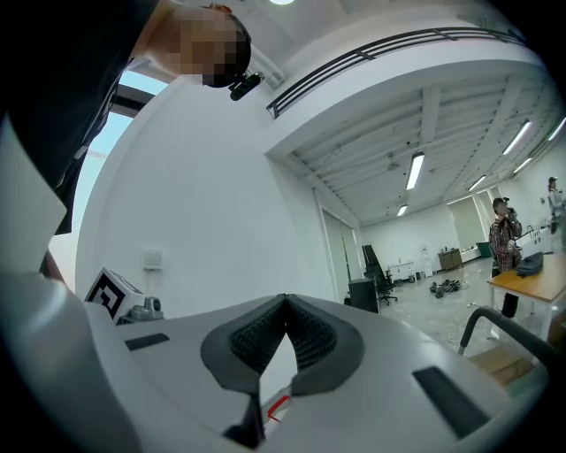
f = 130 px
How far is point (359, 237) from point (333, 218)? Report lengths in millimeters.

2439

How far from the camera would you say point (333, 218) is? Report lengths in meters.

3.416

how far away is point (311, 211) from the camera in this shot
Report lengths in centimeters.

190.6

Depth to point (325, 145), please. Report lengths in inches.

62.6

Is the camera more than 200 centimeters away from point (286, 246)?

no

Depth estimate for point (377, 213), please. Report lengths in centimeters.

435.9

